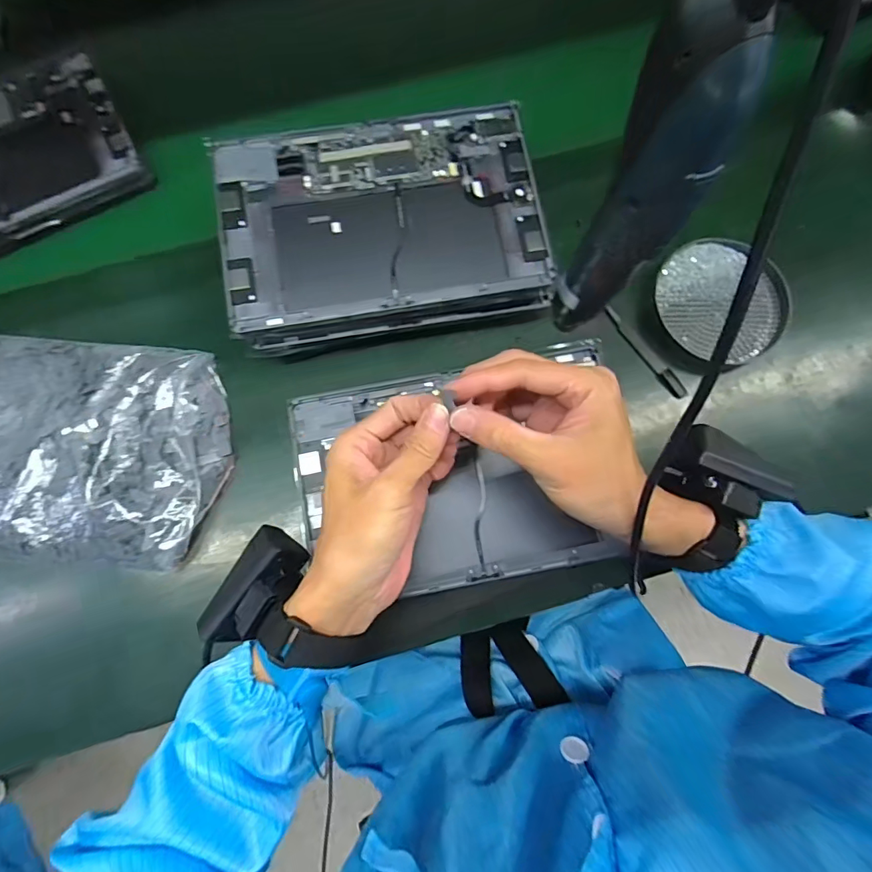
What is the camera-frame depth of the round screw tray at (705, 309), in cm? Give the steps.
Edges: (652, 302), (790, 302)
Real size across the view: about 12.0 cm
Size in pixels = 790 - 652 = 138 px
Focal length: about 470 px
Distance = focal length * real size / size in pixels = 470 * 12.0 / 138 = 40.9 cm
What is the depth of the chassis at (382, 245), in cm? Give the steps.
Edges: (221, 256), (542, 210)
Real size across the view: about 27.1 cm
Size in pixels = sqrt((542 - 221)^2 + (256 - 210)^2) = 324 px
Distance = focal length * real size / size in pixels = 470 * 27.1 / 324 = 39.3 cm
